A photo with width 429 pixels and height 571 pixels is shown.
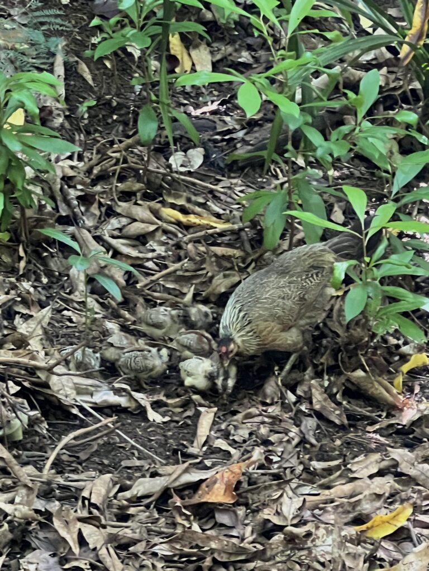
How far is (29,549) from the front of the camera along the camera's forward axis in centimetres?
216

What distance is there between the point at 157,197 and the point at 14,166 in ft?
4.25

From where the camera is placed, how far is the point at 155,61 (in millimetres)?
5129

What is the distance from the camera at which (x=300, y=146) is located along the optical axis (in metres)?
3.94

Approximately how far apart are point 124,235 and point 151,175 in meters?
0.52

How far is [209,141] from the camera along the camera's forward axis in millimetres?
4730

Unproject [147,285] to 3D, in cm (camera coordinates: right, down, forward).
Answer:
(-38, 0, 373)

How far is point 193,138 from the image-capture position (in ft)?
13.1

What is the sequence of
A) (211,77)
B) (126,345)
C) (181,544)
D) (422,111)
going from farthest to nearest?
(422,111) > (126,345) > (211,77) > (181,544)

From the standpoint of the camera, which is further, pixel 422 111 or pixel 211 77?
pixel 422 111

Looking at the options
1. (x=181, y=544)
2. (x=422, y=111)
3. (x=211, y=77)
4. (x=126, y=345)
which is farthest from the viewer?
(x=422, y=111)

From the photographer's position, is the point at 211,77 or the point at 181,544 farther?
the point at 211,77

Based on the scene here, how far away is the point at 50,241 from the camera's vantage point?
12.3 ft

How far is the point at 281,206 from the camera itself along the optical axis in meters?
3.48

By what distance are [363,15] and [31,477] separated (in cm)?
311

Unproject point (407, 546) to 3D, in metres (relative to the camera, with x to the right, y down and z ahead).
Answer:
(0.68, 0.92, 2.29)

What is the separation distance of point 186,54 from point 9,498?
3855 mm

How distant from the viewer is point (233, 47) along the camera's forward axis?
5.36m

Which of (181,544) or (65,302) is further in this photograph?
(65,302)

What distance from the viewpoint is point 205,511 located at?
2430mm

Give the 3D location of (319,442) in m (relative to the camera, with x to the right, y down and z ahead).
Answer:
(0.47, 0.70, 2.91)

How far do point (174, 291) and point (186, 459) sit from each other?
124 centimetres

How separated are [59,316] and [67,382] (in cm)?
59
